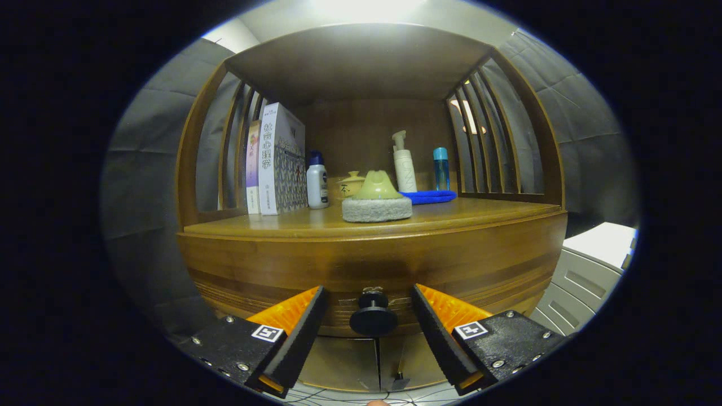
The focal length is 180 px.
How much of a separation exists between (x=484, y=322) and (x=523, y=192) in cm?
30.1

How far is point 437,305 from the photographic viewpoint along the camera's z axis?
107mm

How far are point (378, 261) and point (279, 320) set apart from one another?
0.099 metres

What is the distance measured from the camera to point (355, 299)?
15.8 cm

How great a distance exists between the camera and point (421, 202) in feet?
1.075

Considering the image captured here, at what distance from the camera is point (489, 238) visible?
0.152 metres

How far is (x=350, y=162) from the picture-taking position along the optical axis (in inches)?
19.14

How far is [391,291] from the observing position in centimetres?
15.7

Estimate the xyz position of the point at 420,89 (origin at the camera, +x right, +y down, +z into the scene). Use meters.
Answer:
(0.156, -0.397, 0.404)

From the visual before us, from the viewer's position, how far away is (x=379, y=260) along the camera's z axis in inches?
6.11

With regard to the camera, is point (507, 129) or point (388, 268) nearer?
point (388, 268)

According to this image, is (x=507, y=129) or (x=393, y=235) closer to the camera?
(x=393, y=235)

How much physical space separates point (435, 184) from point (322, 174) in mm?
309

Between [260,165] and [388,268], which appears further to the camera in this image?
[260,165]

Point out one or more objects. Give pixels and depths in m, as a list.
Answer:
- blue cap [316, 159]: 0.362 m
- blue bottle [441, 168]: 0.397 m
- blue cloth [430, 197]: 0.336 m
- pump bottle [404, 164]: 0.406 m
- round black knob [373, 317]: 0.114 m
- wooden countertop [479, 217]: 0.160 m

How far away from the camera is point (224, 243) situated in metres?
0.157

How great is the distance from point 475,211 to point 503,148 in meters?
0.207

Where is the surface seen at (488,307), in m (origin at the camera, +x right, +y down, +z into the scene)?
(0.148, 0.135, 0.156)
